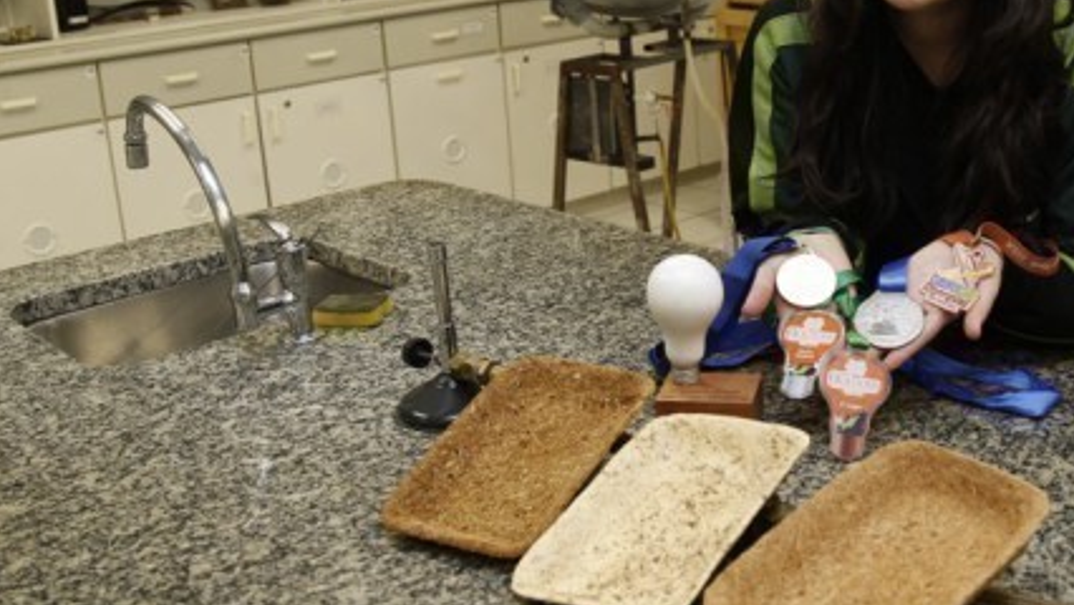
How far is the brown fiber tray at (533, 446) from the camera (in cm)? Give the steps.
Endpoints: (383, 527), (650, 378)
True size: about 27.2 cm
Size in pixels = sqrt((650 - 383)^2 + (527 - 378)^2) = 306 px
Focal length: about 1290 px
Depth = focal length * true size / size in pixels = 1290 * 27.2 / 306 = 114.7 cm
